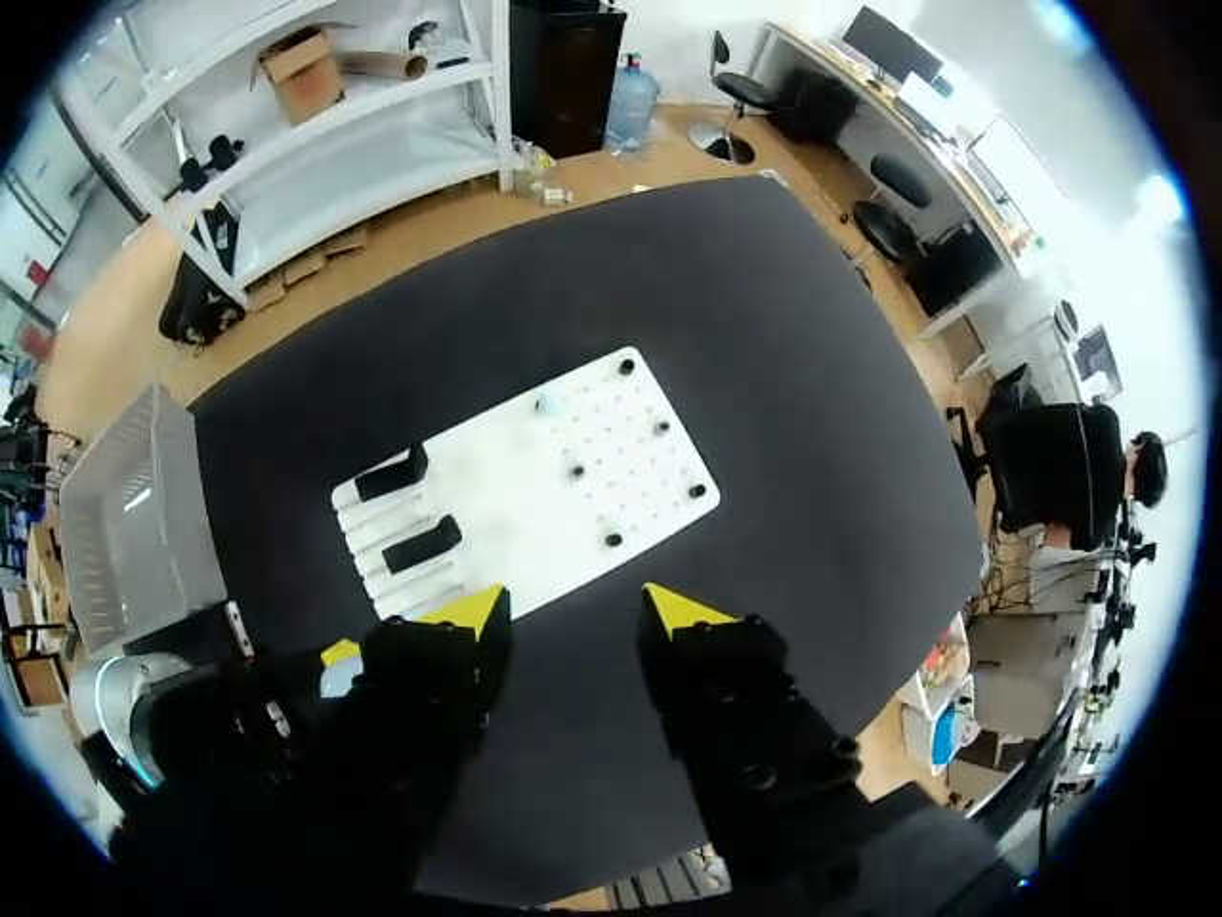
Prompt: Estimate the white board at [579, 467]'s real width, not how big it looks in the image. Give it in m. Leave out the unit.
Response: 0.158

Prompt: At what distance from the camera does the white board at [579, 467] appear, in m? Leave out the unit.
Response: 0.313

